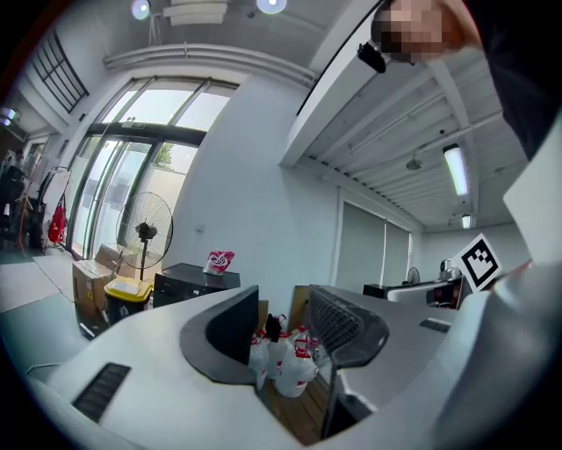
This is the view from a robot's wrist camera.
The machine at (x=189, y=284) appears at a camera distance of 27.2 inches.
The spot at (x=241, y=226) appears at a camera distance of 62.9 inches.
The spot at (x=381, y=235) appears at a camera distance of 109.3 inches.
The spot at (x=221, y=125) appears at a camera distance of 64.5 inches.
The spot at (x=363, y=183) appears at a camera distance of 91.0 inches.
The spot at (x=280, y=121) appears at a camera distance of 77.8 inches.
